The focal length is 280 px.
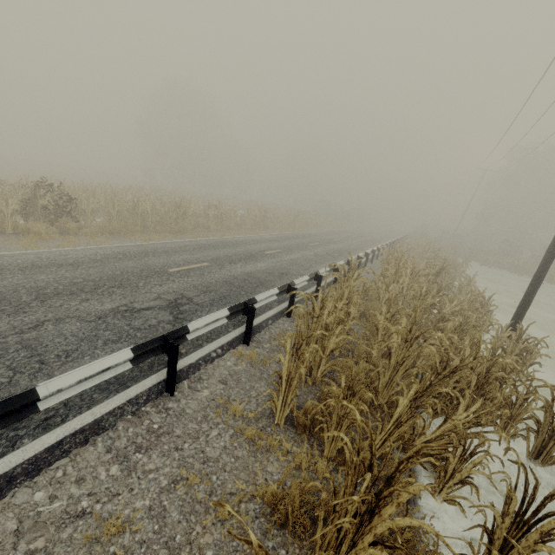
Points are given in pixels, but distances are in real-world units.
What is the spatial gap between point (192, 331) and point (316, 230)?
91.0ft

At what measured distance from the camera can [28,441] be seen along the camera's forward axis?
119 inches

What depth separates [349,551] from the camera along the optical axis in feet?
6.95

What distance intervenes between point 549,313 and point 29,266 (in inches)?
1011

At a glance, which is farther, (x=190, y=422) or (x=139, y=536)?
(x=190, y=422)

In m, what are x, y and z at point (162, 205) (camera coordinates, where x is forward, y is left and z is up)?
(17.28, 7.16, 4.51)

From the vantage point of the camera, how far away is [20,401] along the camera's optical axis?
2.65 metres

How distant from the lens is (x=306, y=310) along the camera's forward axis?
16.1 ft

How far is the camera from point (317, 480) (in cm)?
338

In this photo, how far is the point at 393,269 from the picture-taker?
10047 mm

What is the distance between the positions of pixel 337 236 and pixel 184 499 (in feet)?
85.1

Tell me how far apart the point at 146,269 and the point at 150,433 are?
232 inches

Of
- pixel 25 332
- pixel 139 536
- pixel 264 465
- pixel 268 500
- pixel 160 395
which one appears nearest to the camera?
pixel 139 536

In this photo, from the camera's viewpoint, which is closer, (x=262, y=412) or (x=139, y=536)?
(x=139, y=536)

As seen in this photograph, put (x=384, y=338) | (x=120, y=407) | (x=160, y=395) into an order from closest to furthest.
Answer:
(x=120, y=407) → (x=160, y=395) → (x=384, y=338)

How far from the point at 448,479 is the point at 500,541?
93 cm

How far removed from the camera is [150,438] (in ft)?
11.5

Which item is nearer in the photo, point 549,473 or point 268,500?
point 268,500

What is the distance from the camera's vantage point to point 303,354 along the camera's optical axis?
3.85m

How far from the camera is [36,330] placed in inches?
184

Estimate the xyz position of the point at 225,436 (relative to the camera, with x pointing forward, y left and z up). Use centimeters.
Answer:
(373, 69, -214)
